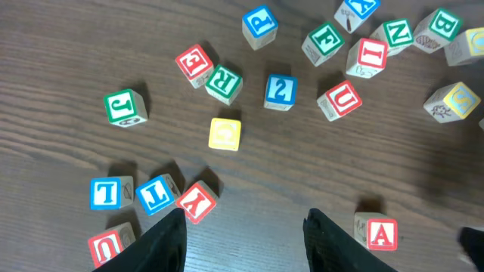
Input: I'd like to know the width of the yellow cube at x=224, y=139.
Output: 2.9 cm
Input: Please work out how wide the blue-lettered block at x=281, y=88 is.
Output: 3.0 cm
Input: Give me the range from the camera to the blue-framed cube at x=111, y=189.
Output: 24.2 cm
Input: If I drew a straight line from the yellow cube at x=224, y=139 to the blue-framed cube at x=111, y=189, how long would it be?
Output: 12.2 cm
